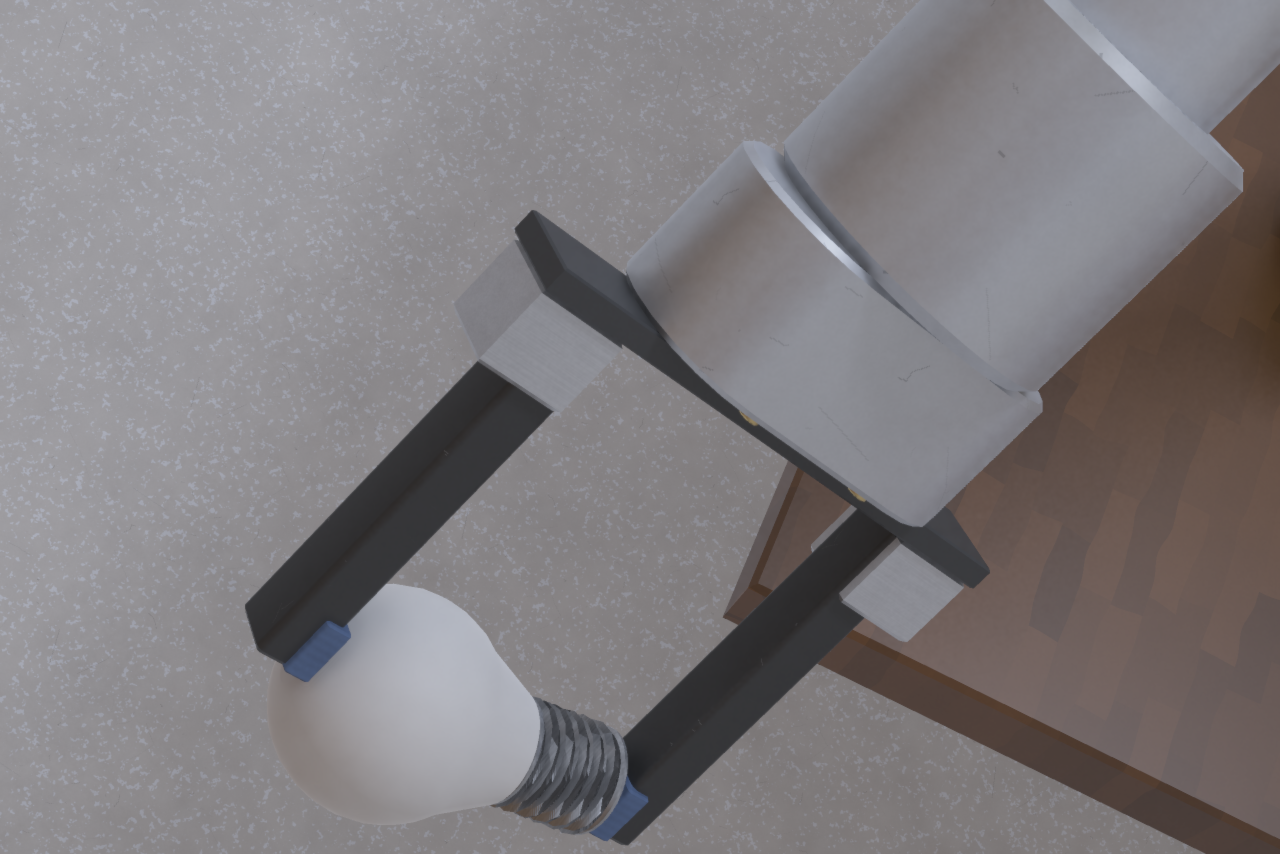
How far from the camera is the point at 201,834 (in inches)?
56.04

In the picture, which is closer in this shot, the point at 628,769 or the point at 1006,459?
the point at 628,769

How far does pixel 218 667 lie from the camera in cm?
146.2

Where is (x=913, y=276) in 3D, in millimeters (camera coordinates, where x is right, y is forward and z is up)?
(51, 494, 28)

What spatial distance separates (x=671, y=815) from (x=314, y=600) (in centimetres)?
99.6

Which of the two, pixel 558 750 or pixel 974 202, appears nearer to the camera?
pixel 974 202

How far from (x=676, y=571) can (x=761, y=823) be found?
0.156 metres

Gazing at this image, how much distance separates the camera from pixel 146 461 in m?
1.499

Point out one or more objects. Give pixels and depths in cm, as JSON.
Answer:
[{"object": "bulb", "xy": [437, 726], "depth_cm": 53.1}]

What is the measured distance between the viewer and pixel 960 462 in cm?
53.2

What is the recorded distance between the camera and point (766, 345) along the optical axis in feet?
1.642

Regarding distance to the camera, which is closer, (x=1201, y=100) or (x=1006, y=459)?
(x=1201, y=100)

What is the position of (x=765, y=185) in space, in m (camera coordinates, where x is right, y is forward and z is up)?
(0.024, 0.500, 0.046)

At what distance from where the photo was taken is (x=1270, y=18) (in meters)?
0.493

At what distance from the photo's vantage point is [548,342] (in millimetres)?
500

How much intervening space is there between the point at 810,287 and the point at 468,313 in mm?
66

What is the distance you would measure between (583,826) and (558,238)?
142 millimetres

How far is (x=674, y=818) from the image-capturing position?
4.909 feet
